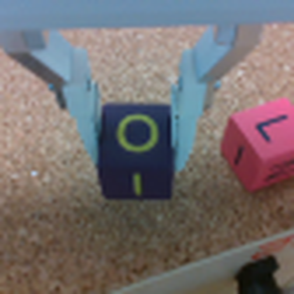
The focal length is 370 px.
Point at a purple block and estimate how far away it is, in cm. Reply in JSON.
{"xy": [138, 152], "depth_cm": 17.5}
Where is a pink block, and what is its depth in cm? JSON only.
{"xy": [260, 145], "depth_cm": 19.1}
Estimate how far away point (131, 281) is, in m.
0.188
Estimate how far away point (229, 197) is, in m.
0.213
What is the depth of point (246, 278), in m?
0.249
